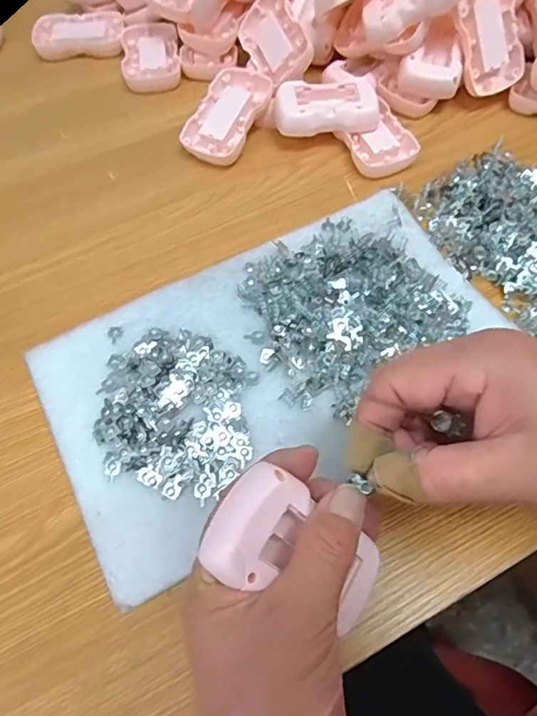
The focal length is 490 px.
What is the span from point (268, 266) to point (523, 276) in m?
0.190

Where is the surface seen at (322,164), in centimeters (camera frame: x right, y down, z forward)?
(4.8, -17.0, 44.8)

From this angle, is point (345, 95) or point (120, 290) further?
point (345, 95)

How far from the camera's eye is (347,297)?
34.8 cm

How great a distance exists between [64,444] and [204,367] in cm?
10.0

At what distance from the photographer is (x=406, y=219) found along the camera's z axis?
1.295 ft

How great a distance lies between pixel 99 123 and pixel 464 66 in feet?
1.118

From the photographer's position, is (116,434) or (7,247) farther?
(7,247)

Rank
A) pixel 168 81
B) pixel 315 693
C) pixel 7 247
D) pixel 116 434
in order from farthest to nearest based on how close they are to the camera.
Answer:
1. pixel 168 81
2. pixel 7 247
3. pixel 116 434
4. pixel 315 693

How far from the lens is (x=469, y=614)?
3.164 ft

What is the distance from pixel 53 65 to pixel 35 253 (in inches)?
9.91

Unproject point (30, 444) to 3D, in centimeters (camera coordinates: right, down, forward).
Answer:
(-15.5, 5.7, 31.9)

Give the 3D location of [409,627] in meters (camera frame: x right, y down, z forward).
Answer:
(0.077, 0.148, 0.260)

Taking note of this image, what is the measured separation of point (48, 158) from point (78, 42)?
0.526 ft

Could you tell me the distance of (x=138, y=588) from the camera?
266mm

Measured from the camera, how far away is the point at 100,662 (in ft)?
0.830

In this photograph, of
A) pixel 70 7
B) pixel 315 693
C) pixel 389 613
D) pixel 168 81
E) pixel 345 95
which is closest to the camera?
pixel 315 693

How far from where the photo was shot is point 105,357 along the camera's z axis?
0.337 metres

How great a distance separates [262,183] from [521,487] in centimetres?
33.7

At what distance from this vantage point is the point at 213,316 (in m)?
0.354

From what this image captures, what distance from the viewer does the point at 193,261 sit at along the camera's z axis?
38.9 centimetres

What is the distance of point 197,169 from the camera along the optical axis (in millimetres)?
440

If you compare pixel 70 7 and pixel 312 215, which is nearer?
pixel 312 215
